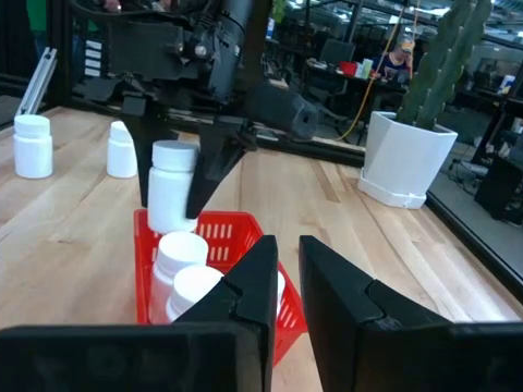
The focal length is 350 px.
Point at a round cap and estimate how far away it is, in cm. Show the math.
Position in the image: (174, 154)
Endpoints: (153, 156), (196, 156)
Size in pixels = 196 - 153 = 43 px
True size ≈ 3.3 cm
Depth = focal length · true size / size in pixels = 350 · 3.3 / 43 = 26.9 cm
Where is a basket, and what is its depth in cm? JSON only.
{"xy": [228, 229], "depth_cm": 35.7}
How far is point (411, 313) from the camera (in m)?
0.062
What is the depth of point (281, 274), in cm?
25.3
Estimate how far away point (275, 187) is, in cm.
58.8
